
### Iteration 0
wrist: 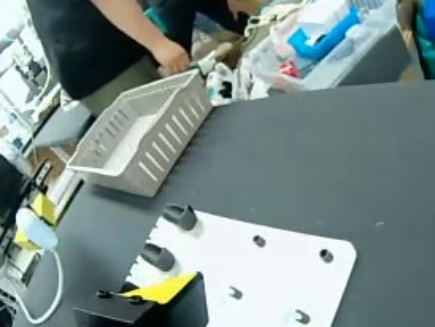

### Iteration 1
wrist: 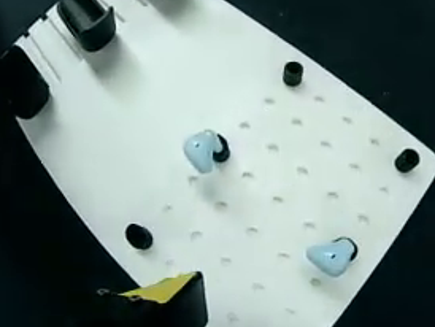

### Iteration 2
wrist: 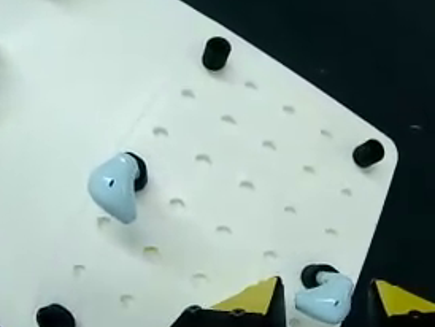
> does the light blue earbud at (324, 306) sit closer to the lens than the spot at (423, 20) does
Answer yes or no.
yes
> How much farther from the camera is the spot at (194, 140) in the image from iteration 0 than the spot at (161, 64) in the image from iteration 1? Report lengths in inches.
15.8 inches
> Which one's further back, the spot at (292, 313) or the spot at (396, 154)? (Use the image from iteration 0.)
the spot at (396, 154)
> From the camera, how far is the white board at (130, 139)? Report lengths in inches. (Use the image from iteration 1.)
7.4 inches
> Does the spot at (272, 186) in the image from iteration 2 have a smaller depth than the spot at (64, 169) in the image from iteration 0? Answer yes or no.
yes
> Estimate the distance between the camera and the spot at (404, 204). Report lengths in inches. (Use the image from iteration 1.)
6.1 inches
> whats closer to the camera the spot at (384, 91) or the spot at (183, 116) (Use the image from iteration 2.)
the spot at (183, 116)
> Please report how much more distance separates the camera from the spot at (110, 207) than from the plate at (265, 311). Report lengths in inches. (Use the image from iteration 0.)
14.2 inches
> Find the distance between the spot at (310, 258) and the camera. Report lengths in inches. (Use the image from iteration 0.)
11.5 inches
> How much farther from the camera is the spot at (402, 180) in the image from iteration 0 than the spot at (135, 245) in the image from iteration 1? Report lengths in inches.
5.1 inches
